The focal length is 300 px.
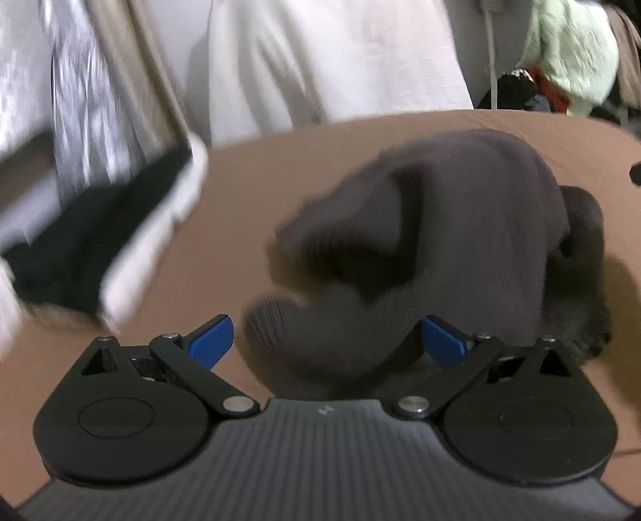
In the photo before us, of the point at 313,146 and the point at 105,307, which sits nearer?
the point at 105,307

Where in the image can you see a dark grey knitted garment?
(433, 249)

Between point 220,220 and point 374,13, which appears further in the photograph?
point 374,13

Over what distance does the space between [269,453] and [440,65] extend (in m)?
0.90

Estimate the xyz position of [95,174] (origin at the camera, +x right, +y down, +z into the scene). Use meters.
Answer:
(-0.897, -0.328, 0.893)

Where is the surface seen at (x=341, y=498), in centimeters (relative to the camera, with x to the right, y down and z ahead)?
(0.3, 4.0, 3.7)

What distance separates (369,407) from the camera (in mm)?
62

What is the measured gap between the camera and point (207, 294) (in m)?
0.33

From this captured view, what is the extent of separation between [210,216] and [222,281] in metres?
0.17

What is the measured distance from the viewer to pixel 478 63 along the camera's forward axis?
0.74m

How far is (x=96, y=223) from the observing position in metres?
0.35

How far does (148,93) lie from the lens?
97.7 cm

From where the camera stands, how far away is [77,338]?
0.33 meters

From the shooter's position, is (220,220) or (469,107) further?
(469,107)

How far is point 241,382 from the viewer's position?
23.2 cm

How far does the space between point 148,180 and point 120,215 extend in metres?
0.09

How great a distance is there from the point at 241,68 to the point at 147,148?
0.60 m

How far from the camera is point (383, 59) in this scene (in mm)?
663
